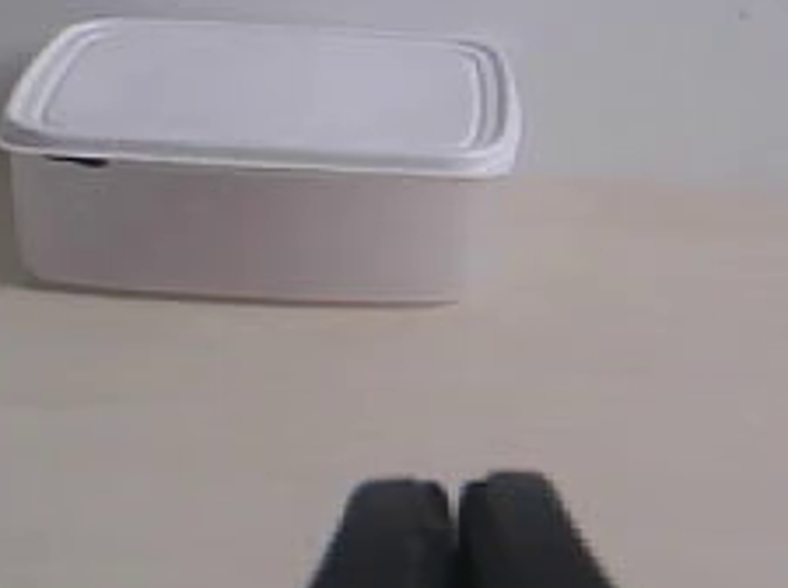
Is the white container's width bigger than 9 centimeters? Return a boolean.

true

